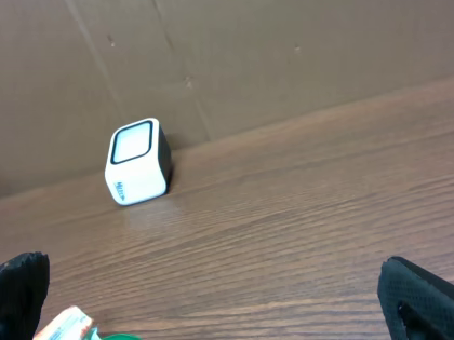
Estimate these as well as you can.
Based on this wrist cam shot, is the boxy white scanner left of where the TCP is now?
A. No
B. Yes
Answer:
B
